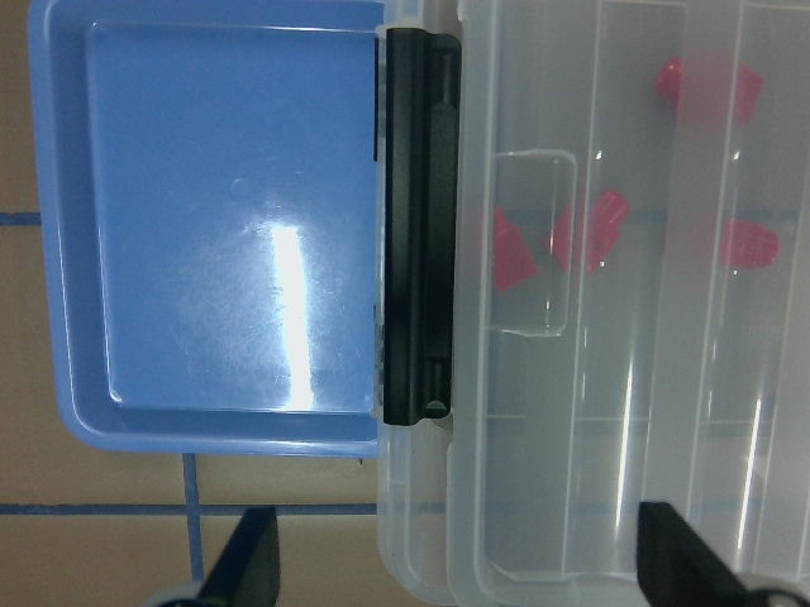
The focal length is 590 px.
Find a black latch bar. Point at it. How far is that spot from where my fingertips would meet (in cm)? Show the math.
Where the fingertips would meet: pixel (453, 515), depth ≈ 16.0 cm
Black latch bar: pixel (419, 229), depth ≈ 26.7 cm
Forward = object depth − fingertip depth = 26.7 − 16.0 = 10.7 cm
Right of the fingertips ≈ -0.8 cm
Down from the fingertips ≈ -9.2 cm
Straight-line distance = √(forward² + right² + down²) = √(10.7² + (-0.8)² + (-9.2)²) = 14.1 cm
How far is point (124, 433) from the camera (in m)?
0.445
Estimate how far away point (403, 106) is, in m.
0.256
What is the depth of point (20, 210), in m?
0.427
